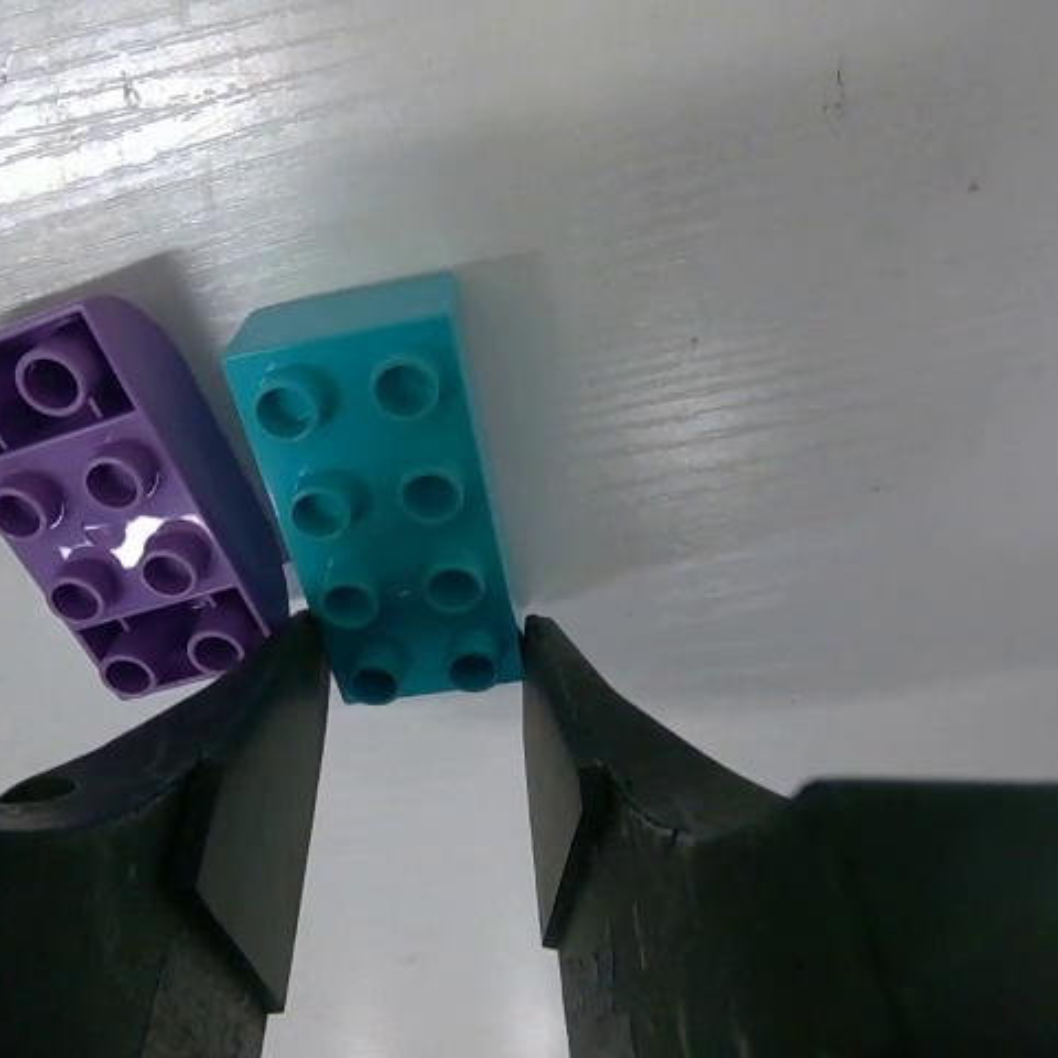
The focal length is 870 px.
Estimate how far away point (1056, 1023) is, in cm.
2.9
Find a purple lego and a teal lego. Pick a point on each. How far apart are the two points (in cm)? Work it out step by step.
Purple lego: pixel (73, 419), depth ≈ 12.0 cm
Teal lego: pixel (347, 384), depth ≈ 11.5 cm
Offset across the image ≈ 3.9 cm
Depth offset = 12.0 - 11.5 = 0.5 cm
Total distance = √(offset across the image² + depth offset²) = √(3.9² + 0.5²) = 3.9 cm
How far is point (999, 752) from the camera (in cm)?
17.7
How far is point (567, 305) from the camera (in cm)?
12.9
